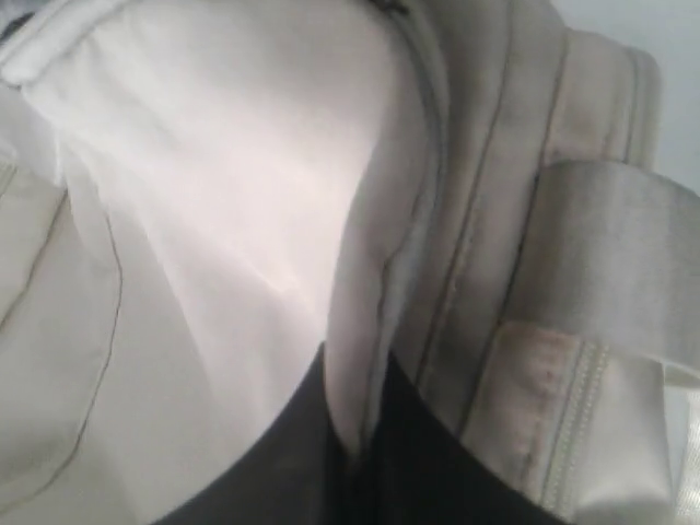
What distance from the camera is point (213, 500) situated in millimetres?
64

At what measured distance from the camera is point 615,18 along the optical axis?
24.0 cm

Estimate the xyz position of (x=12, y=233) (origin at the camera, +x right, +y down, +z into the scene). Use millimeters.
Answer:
(-165, -10, 259)

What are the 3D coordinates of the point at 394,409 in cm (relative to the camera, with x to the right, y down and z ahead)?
(0.6, 2.5, 8.8)

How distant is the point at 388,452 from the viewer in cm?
7.7

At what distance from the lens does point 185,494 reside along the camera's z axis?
19.6 centimetres

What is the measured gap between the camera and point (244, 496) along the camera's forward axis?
0.212 ft

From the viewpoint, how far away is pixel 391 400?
91mm

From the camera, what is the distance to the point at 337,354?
0.11m

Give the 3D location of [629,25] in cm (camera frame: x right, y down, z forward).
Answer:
(12.0, -10.1, 23.8)

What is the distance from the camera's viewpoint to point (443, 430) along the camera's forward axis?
0.08 meters

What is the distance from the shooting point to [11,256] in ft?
0.84

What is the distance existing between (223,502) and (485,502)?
0.03 meters

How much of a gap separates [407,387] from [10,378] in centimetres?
20.8
